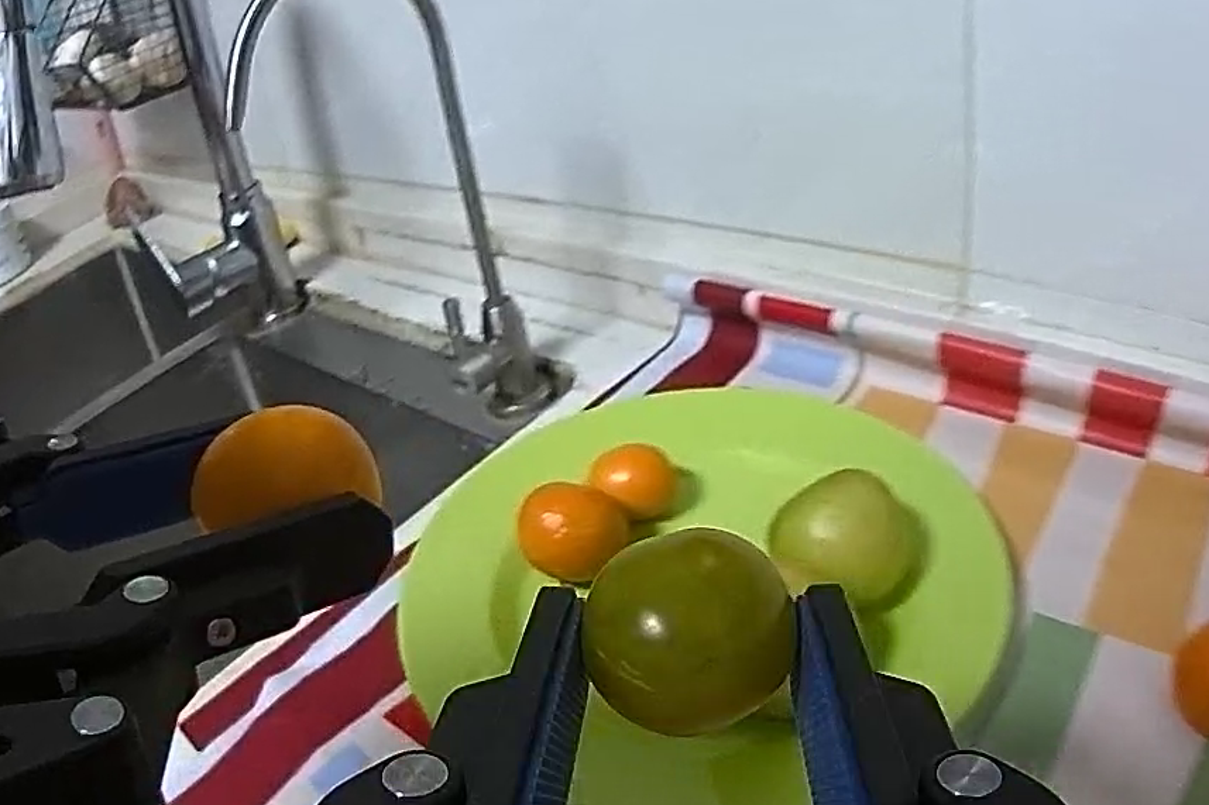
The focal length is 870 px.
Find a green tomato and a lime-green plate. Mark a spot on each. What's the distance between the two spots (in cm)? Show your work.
Green tomato: at (687, 619), depth ≈ 10.6 cm
Lime-green plate: at (749, 449), depth ≈ 37.5 cm
Offset across the image ≈ 2.7 cm
Depth offset = 37.5 - 10.6 = 26.9 cm
Straight-line distance = √(offset across the image² + depth offset²) = √(2.7² + 26.9²) = 27.0 cm
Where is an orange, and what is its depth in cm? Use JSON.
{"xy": [271, 461], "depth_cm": 14.6}
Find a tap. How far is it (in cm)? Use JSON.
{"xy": [500, 365], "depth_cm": 45.4}
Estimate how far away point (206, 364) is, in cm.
58.4
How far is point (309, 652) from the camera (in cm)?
30.7
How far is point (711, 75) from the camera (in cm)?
41.5
